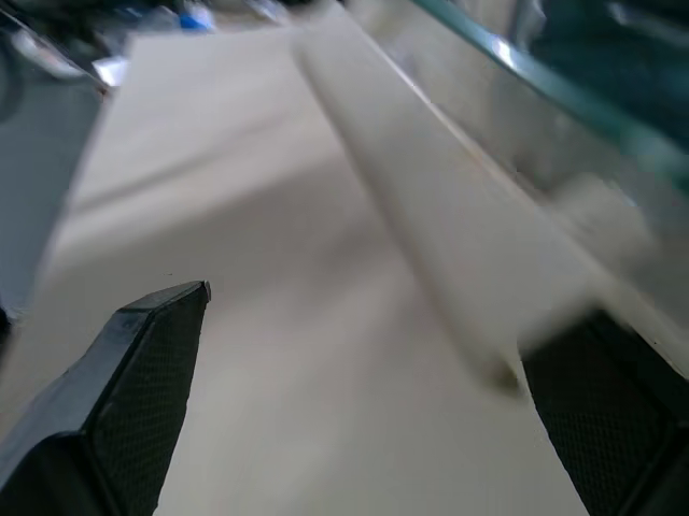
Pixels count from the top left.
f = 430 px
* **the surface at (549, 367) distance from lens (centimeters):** 8.6
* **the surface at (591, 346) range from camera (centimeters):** 7.4
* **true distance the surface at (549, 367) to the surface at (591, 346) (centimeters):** 1.4
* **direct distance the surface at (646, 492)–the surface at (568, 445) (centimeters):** 1.6
